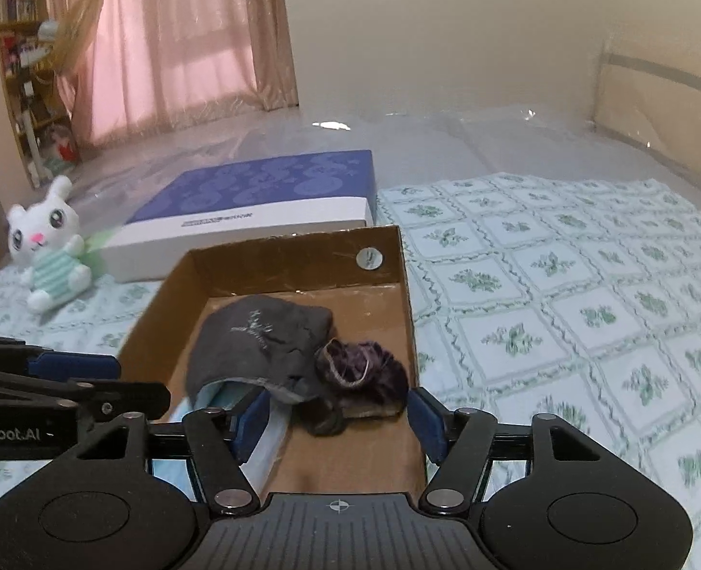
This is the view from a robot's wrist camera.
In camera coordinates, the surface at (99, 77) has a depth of 144 cm.
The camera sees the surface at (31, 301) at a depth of 36 cm.
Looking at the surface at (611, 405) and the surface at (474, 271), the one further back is the surface at (474, 271).
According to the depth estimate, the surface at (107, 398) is 12 cm from the camera.
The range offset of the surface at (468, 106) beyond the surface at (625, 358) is 90 cm.
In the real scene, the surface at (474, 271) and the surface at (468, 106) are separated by 104 cm, point to point.
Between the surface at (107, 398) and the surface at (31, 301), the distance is 42 cm.
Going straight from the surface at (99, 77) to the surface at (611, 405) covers 241 cm.
